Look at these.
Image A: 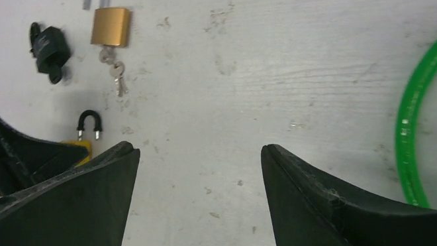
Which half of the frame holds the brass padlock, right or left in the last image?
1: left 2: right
1
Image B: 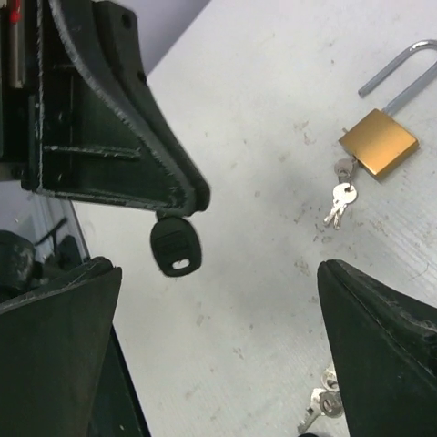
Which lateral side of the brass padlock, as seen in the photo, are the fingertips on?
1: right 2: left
2
